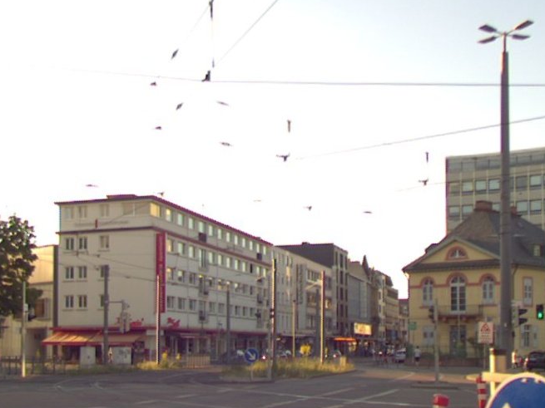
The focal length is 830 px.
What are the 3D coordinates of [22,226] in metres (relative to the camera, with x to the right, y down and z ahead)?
(-18.50, 1.58, 60.49)

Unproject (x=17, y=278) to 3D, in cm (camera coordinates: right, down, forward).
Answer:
(-1825, 514, 5797)

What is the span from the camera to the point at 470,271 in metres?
76.2

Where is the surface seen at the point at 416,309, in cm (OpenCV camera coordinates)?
(1348, 976, 7893)

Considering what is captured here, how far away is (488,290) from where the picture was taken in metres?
75.5

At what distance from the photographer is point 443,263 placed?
78.1m

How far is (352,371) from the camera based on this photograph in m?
53.4

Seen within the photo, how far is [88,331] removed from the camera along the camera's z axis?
77.6m

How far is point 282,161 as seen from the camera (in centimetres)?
1723

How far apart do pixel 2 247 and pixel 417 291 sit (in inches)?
1538

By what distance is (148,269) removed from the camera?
7857 cm

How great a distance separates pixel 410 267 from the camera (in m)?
79.1

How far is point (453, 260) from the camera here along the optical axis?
7783 cm
